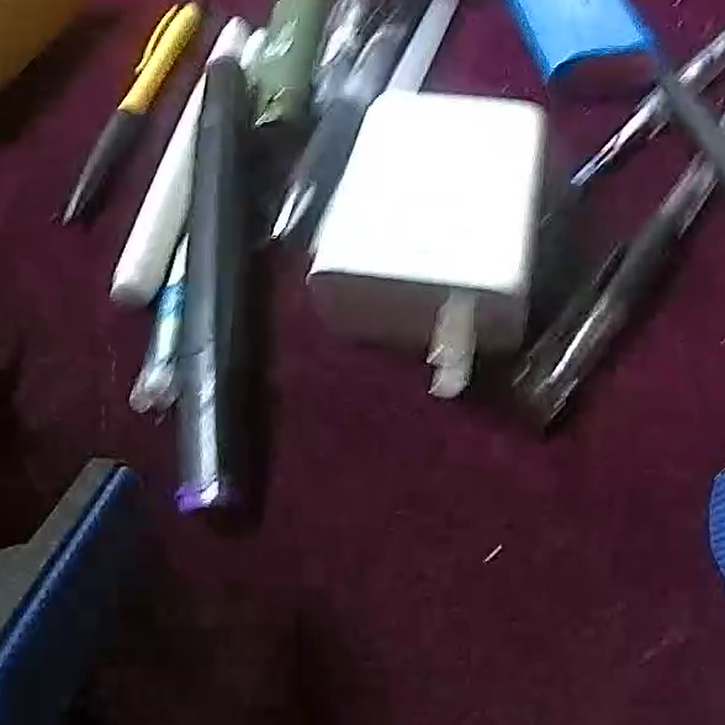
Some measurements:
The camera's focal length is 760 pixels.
After a horizontal flip of the picture, would the blue battery at pixel (576, 17) sit further to the left or right than the white charger plug?
Answer: left
Is the blue battery at pixel (576, 17) closer to the right or left edge of the photo?
Answer: right
In standard image coordinates, where y grows downward, which of the blue battery at pixel (576, 17) or the white charger plug has the larger y value?
Answer: the white charger plug
